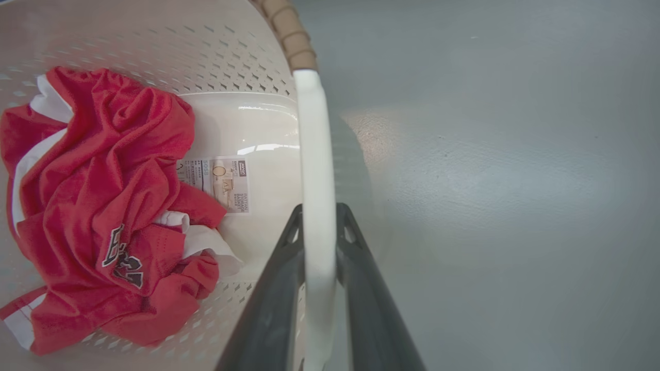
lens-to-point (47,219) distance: 161mm
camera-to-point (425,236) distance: 223mm
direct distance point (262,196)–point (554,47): 267mm
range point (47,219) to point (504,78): 349mm
